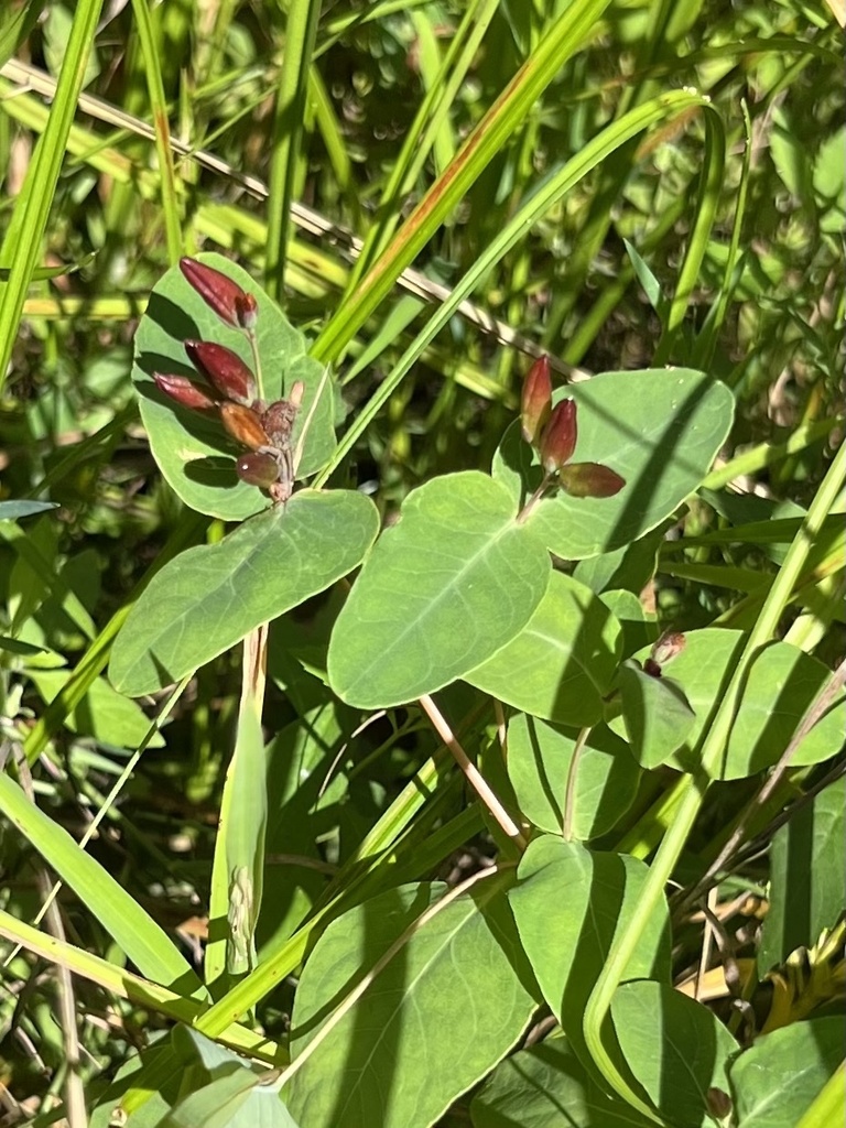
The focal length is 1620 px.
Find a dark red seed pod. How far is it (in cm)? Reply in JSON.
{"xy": [535, 400], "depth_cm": 18.8}
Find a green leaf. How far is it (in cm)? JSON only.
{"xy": [238, 584], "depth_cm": 18.1}
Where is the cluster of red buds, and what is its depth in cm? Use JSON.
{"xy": [236, 387], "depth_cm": 18.5}
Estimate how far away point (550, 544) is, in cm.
18.9
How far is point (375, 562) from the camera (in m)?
0.18
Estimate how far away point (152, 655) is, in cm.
17.9
